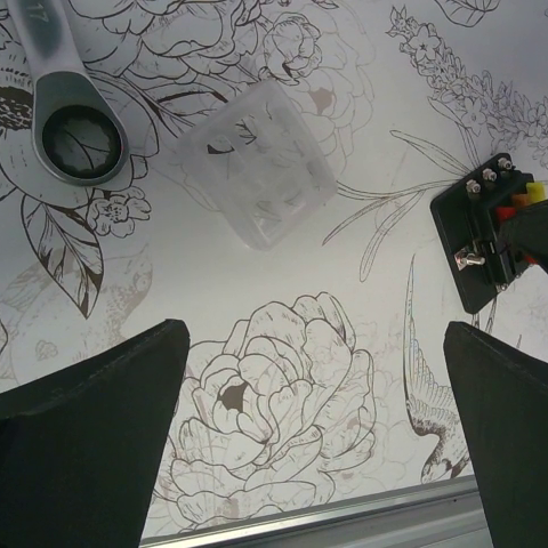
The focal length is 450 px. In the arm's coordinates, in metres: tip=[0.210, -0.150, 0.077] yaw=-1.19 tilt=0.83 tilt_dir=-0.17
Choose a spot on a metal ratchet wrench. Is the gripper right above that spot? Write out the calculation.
Metal ratchet wrench: pixel (67, 113)
Where the gripper would land: (227, 286)
Error right in the picture ~ -0.061 m
Error up in the picture ~ 0.074 m
Picture right, in the arm's axes = (cos(yaw), sin(yaw)) = (cos(-1.19), sin(-1.19)) = (0.372, -0.928)
Picture up, in the arm's axes = (-sin(yaw), cos(yaw)) = (0.928, 0.372)
Move = error right * picture right + error up * picture up = -0.061 * (0.372, -0.928) + 0.074 * (0.928, 0.372) = (0.046, 0.084) m
Goal = tip + move = (0.210, -0.150) + (0.046, 0.084) = (0.256, -0.066) m
Distance to move = sqrt(0.046**2 + 0.084**2) = 0.096 m
Lined up (within 0.02 m)? 0.096 >= 0.02, so no
